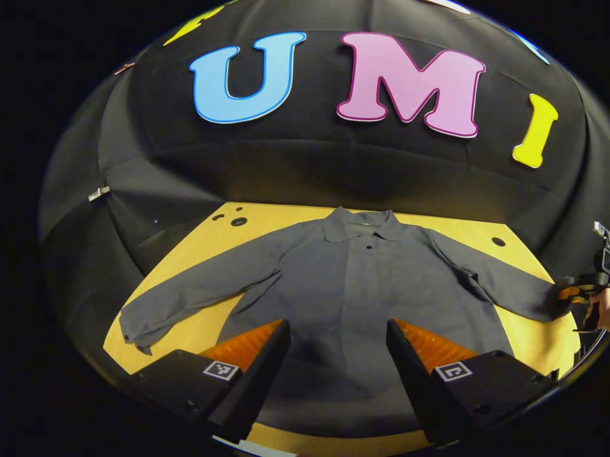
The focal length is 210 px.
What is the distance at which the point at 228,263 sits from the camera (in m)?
0.459

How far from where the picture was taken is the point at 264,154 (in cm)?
55.5

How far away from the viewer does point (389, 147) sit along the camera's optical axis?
45.7cm

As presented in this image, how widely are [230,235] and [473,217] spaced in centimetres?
82.8

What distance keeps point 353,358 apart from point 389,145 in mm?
538

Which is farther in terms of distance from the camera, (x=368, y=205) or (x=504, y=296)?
(x=368, y=205)

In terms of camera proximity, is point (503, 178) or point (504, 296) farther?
point (503, 178)

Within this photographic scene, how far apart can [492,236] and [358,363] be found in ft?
2.120

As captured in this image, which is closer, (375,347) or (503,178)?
(375,347)

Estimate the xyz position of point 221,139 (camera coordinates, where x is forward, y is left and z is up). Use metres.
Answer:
(0.529, 0.266, 0.301)

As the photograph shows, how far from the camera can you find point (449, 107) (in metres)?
0.317

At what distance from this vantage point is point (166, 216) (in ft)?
2.310

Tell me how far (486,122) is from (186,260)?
91.9 cm

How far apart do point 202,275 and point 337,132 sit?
0.509m

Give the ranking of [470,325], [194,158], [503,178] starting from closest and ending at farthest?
[470,325], [503,178], [194,158]

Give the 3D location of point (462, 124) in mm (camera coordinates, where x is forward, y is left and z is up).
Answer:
(334, -381, 314)

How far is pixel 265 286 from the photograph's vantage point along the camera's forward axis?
15.71 inches

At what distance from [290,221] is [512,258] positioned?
28.89 inches

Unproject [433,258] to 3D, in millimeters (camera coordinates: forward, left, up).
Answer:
(434, -322, -85)

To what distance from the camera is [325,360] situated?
244 millimetres

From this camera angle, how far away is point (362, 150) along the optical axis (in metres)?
0.486

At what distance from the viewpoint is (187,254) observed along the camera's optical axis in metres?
0.515

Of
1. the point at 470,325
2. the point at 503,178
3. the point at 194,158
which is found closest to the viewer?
the point at 470,325
